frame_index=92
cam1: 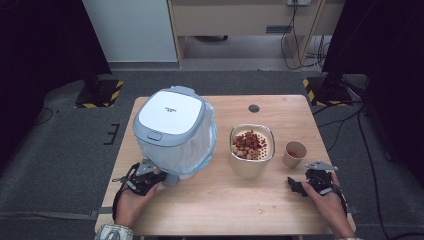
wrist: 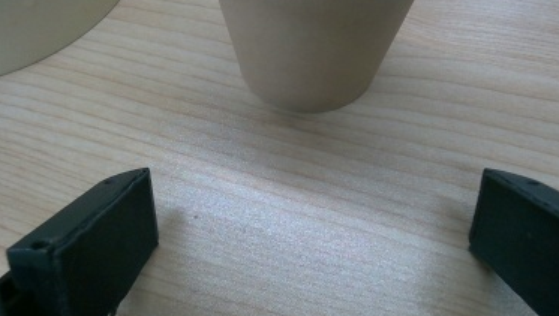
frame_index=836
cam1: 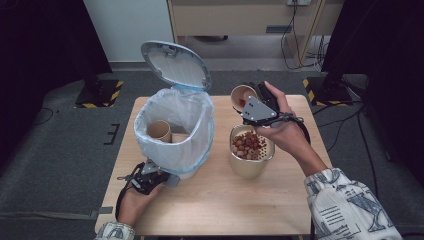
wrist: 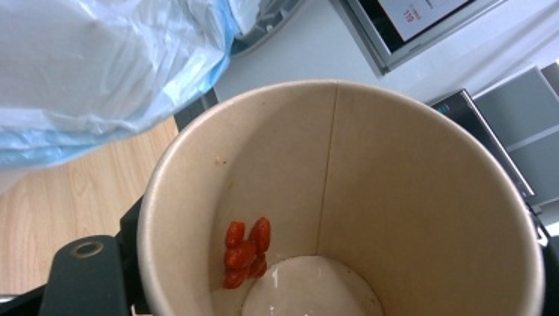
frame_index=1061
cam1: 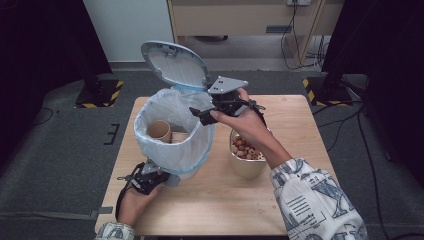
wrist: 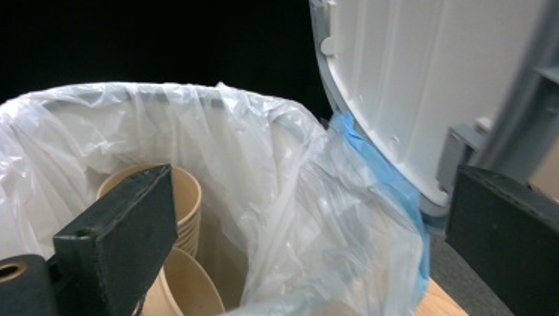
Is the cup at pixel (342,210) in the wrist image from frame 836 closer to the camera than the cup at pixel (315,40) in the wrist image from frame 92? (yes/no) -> No
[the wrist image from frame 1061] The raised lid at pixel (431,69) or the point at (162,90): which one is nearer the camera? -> raised lid at pixel (431,69)
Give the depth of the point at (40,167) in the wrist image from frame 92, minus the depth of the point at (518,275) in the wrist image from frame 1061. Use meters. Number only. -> 0.042
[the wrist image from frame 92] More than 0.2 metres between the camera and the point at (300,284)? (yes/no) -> No
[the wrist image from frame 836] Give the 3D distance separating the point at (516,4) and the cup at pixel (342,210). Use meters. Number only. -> 1.511
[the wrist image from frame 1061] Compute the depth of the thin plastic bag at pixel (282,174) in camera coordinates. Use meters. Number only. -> 0.248
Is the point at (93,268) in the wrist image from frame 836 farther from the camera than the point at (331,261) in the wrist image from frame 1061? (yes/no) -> No
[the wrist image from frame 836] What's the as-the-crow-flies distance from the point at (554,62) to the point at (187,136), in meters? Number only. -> 2.341
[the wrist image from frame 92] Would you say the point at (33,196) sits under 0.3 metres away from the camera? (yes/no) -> Yes
